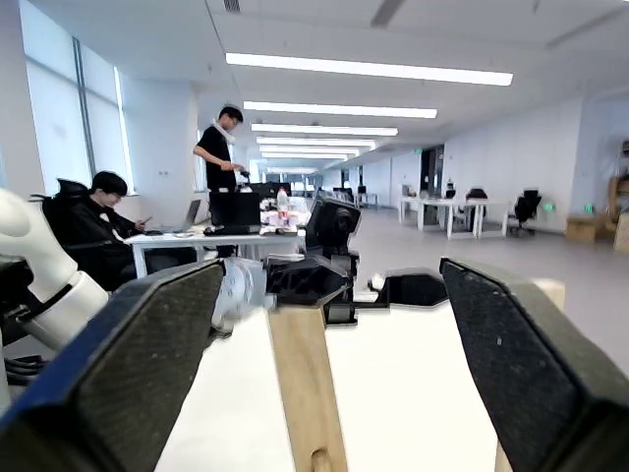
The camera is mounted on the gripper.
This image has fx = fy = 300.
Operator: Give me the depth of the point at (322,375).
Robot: About 0.221 m from the camera.
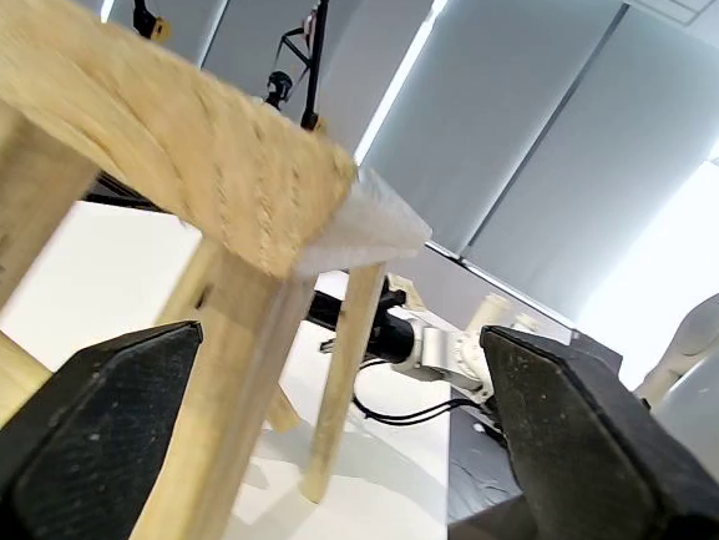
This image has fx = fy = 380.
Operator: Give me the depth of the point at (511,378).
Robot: About 0.084 m from the camera.
